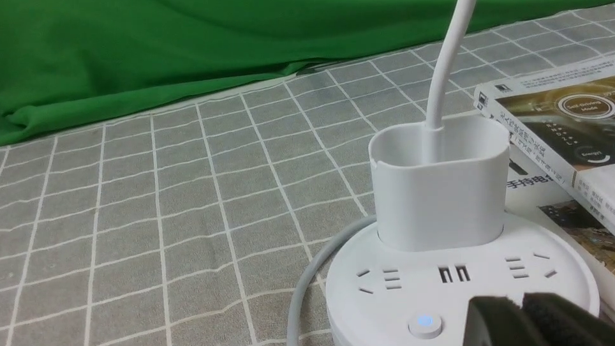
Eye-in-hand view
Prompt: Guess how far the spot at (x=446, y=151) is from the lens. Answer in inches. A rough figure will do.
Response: Around 12 inches.

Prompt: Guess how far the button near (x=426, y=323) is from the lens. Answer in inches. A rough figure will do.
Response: The depth is 10 inches.

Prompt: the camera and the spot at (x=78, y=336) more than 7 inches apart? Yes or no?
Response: yes

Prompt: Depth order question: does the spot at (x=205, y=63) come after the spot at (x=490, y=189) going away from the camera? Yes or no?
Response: yes

